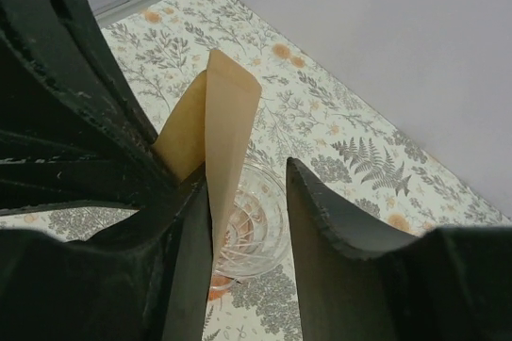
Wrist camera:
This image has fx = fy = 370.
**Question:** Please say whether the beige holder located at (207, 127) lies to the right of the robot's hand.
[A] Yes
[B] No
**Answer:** B

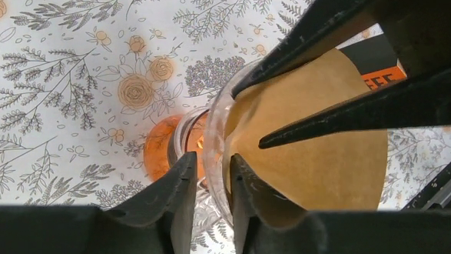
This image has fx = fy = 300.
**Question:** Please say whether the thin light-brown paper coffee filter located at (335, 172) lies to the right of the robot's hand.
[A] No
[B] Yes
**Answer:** B

